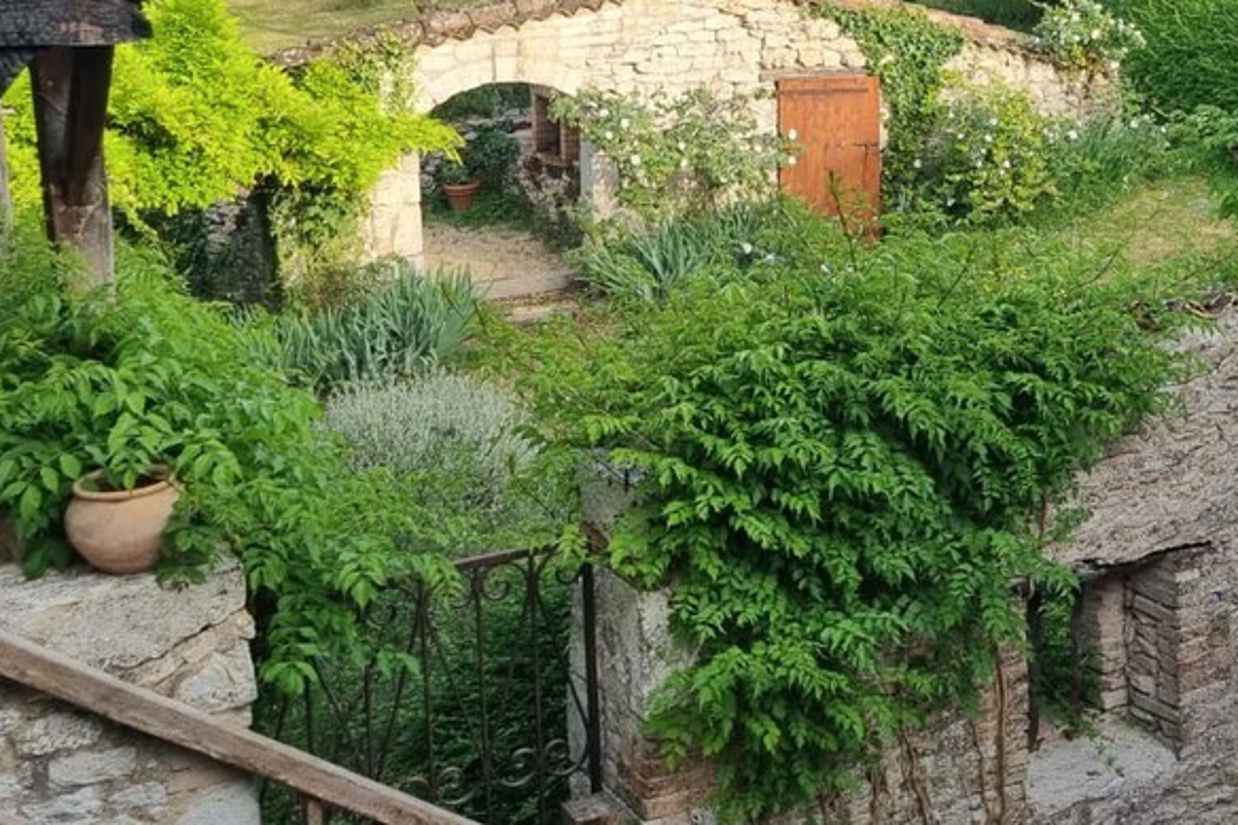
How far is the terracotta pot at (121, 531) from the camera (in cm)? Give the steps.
Endpoints: (64, 514), (172, 514)
Real size: about 24.6 cm
Size in the image = 172 - 64 = 108 px
Focal length: about 1760 px
Depth = focal length * real size / size in the image = 1760 * 24.6 / 108 = 400.9 cm
